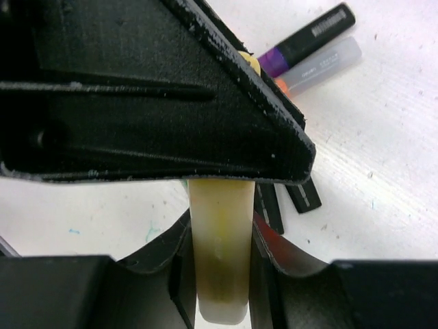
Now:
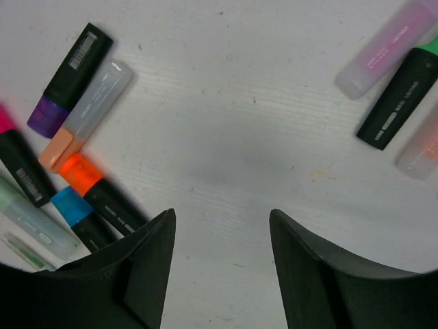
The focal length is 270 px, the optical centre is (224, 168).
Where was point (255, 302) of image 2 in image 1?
hidden
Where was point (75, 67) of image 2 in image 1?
[315, 34]
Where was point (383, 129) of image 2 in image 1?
out of view
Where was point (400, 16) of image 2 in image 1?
out of view
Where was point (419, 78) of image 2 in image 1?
out of view
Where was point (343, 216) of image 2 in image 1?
out of view
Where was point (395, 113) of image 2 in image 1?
out of view
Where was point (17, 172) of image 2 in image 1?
hidden
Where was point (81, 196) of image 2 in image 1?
hidden
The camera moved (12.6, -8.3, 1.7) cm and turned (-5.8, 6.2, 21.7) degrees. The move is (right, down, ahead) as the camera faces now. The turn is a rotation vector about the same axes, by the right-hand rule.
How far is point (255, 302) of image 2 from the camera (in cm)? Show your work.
Match in image 1: hidden, so can't triangulate
Estimated depth: about 25.3 cm
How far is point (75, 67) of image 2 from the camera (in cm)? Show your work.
Match in image 1: (315, 34)
Lens distortion: small
With the camera's turn undone = (315, 34) rotated by (5.8, -6.2, -21.7) degrees = (226, -19)
Disparity in x = 226 - 75 = 151 px
Pixels from centre = 226 - 224 = 2 px
Depth = (focal length * move right - pixels from centre * move ahead) / disparity = (270 * 12.6 - 2 * 1.7) / 151 = (3402 - 3.4) / 151 = 3398.6 / 151 = 22.5 cm
